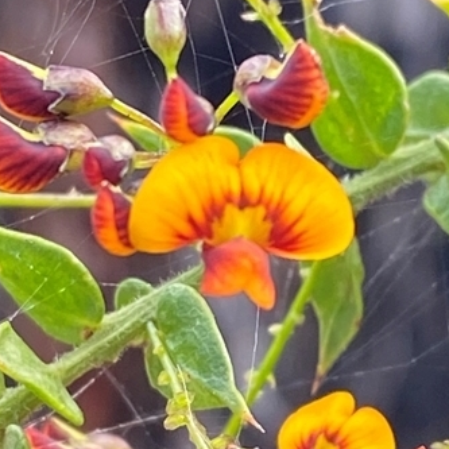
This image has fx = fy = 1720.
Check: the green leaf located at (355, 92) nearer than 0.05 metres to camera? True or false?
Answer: false
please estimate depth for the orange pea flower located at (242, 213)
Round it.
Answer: 0.09 metres
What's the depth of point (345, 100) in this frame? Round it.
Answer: 0.10 metres
